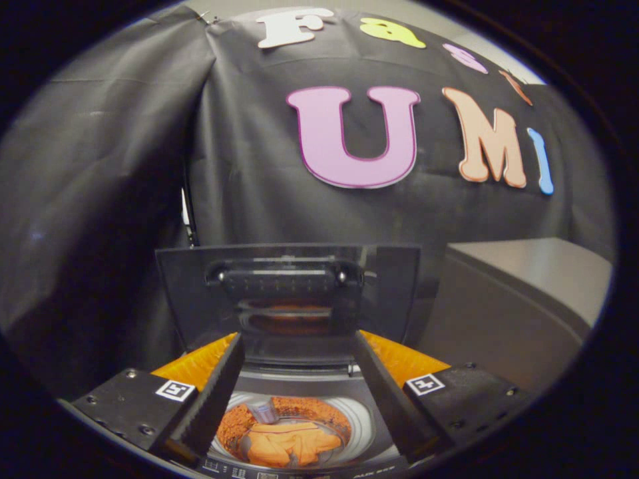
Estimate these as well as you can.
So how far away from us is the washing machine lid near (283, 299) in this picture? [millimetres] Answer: 255
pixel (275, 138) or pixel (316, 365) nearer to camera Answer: pixel (316, 365)
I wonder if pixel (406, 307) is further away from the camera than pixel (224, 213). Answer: No.
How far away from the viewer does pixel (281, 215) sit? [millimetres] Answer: 488
